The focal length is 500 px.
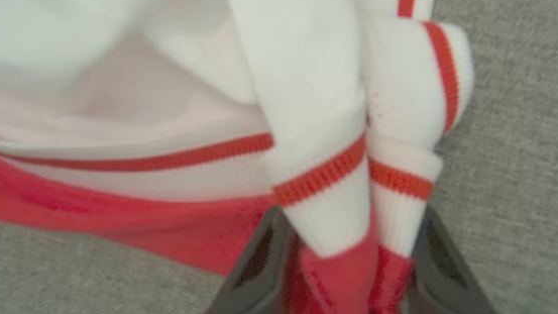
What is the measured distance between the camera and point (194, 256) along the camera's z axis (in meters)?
0.117

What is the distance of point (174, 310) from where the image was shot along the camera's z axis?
117 millimetres

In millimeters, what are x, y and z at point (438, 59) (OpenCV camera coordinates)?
(30, -18, 90)

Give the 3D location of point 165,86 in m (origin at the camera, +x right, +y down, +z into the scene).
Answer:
(-0.023, -0.014, 0.106)

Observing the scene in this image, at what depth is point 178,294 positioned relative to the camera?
0.117 meters

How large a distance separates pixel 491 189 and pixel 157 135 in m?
0.071

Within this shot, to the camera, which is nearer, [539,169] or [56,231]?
[539,169]

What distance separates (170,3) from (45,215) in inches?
2.53

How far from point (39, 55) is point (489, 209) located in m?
0.094

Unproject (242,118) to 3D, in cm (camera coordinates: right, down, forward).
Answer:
(-0.7, -0.8, 10.6)

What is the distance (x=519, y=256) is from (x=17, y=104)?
10.9 centimetres

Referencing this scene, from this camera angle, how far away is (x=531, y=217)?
0.319 ft

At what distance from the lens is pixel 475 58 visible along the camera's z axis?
0.343ft

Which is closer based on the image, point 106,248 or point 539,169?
point 539,169

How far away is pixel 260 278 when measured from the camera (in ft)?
0.275

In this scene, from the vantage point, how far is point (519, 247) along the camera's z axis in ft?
0.319

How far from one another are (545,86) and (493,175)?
2.2 centimetres

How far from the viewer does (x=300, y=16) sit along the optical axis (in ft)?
0.290

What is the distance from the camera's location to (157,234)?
0.118 m

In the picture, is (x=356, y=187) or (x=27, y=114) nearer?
(x=356, y=187)

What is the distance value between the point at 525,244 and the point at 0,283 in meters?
0.126
